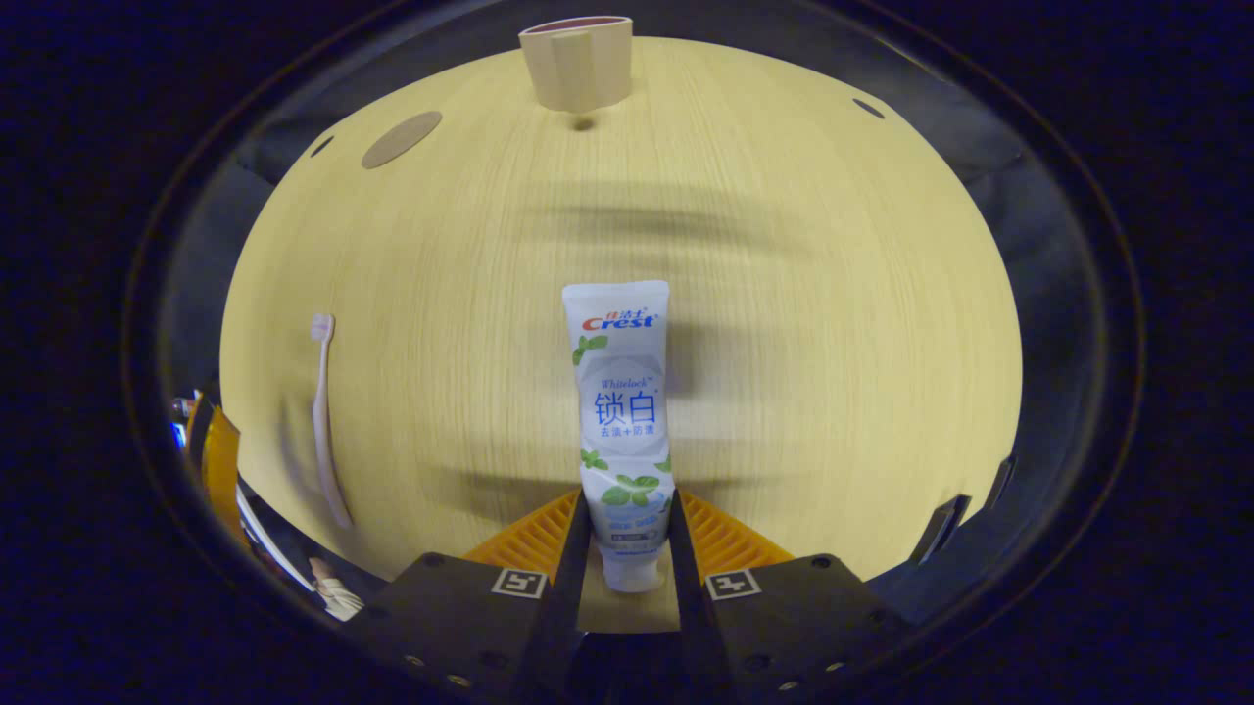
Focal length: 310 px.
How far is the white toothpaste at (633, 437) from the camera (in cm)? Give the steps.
True size ~ 3.4 cm
Edge pixels: (580, 440), (668, 436)
Size in the image = sqrt((668 - 580)**2 + (440 - 436)**2) = 88 px
Distance = focal length * true size / size in the image = 310 * 3.4 / 88 = 12.0 cm
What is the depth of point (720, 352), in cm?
14.3
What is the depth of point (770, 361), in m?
0.142
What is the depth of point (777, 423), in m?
0.140
